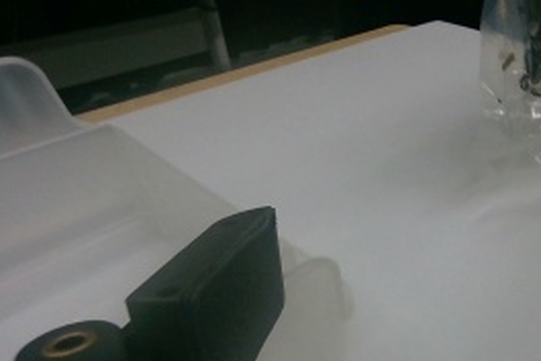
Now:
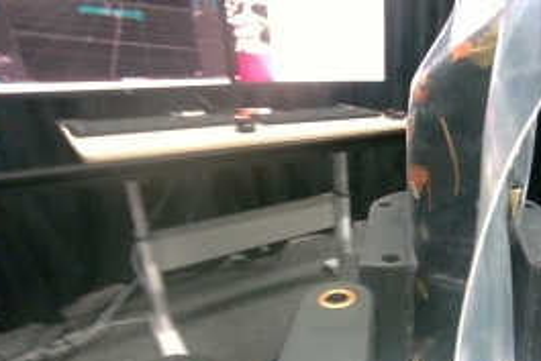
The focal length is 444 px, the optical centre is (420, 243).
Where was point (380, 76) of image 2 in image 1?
out of view
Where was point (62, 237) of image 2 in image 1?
out of view
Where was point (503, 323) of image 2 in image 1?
moved
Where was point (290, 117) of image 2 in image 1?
out of view
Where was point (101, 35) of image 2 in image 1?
out of view
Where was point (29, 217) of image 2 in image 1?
out of view
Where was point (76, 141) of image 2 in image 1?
out of view
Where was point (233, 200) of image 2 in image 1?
[75, 20]
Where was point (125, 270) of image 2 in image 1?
out of view
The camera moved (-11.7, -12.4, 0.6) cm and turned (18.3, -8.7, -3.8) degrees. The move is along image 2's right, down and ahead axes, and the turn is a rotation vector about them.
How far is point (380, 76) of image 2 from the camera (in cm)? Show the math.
Match in image 1: out of view, so can't triangulate
Depth by eye ~ 173.7 cm
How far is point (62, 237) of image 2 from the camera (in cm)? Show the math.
Match in image 1: out of view, so can't triangulate
Depth by eye ~ 164.6 cm
